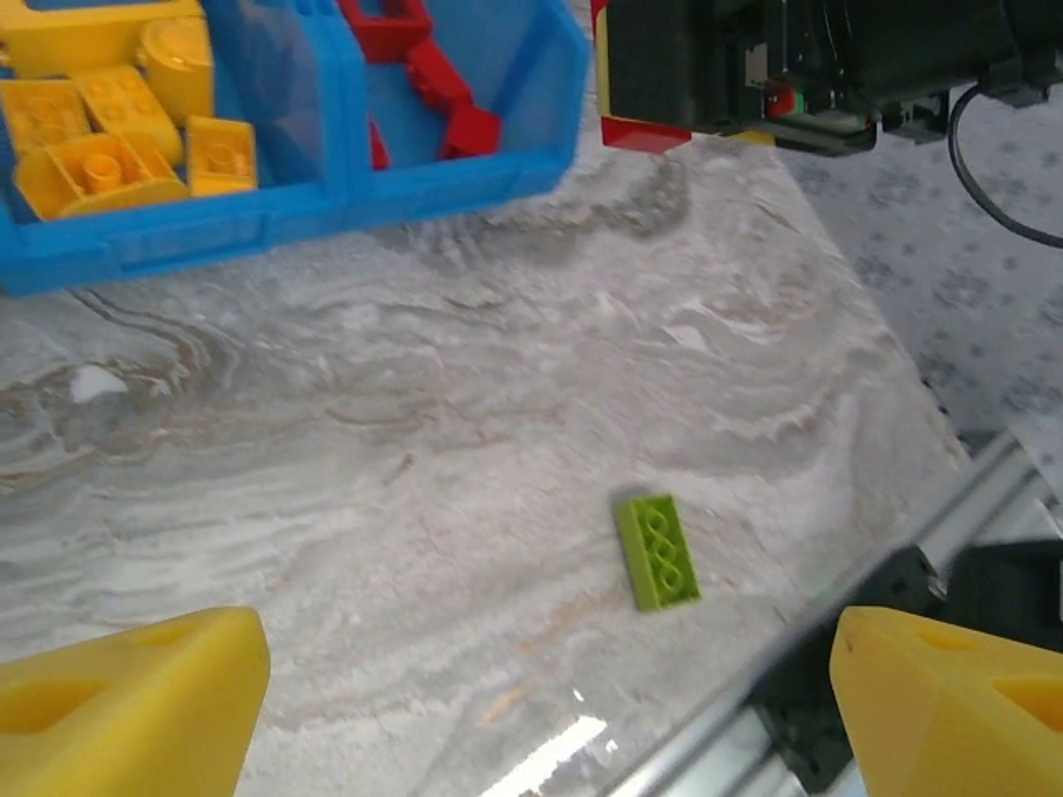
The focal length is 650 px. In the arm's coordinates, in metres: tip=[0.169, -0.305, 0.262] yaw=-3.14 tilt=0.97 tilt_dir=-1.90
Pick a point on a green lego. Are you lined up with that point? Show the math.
Green lego: pixel (656, 550)
Where the gripper would land, going straight down: (316, 691)
Offset right in the picture ≈ 0.180 m
Offset up in the picture ≈ 0.080 m
Picture right, in the arm's axes = (cos(yaw), sin(yaw)) = (cos(-3.14), sin(-3.14)) = (-1.000, -0.002)
Picture up, in the arm's axes = (-sin(yaw), cos(yaw)) = (0.002, -1.000)
Move = offset right * picture right + offset up * picture up = 0.180 * (-1.000, -0.002) + 0.080 * (0.002, -1.000) = (-0.180, -0.080) m
Goal = tip + move = (0.169, -0.305) + (-0.180, -0.080) = (-0.011, -0.385) m
Length of the move = sqrt((-0.180)^2 + (-0.080)^2) = 0.197 m
Lined up (within 0.02 m)? 0.197 >= 0.02, so no
